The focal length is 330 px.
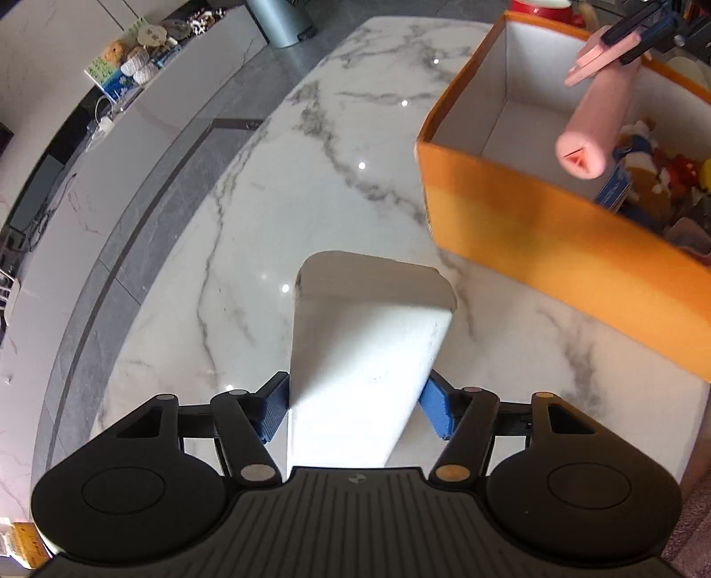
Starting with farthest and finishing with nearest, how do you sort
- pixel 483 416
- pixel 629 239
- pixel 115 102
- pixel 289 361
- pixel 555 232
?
pixel 115 102
pixel 289 361
pixel 555 232
pixel 629 239
pixel 483 416

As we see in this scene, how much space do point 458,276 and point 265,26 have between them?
1.726 meters

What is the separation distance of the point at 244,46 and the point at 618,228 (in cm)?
186.4

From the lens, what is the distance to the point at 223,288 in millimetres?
313

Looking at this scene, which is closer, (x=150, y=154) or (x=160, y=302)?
(x=160, y=302)

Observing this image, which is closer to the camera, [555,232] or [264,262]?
[555,232]

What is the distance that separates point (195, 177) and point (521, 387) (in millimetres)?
1239

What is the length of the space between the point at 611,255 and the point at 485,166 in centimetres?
8.6

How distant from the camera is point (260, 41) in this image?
4.402ft

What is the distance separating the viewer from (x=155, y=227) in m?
1.060

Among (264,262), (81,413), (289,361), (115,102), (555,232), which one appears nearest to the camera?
(555,232)

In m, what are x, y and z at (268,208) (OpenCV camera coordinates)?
(-0.091, -0.093, 0.332)

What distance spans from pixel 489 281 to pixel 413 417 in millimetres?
116

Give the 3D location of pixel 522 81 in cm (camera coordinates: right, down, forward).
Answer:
(17.4, -22.5, 26.1)

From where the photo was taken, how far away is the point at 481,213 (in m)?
0.184

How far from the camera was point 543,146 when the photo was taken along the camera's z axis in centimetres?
26.1

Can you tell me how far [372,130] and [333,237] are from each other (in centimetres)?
13.9

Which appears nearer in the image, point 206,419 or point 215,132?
point 206,419

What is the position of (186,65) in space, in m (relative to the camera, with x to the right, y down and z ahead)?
(-0.779, -1.069, 1.105)

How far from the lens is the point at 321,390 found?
0.128 meters

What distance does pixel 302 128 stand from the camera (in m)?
0.366

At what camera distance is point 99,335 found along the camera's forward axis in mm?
983

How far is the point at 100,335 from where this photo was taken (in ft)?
3.206
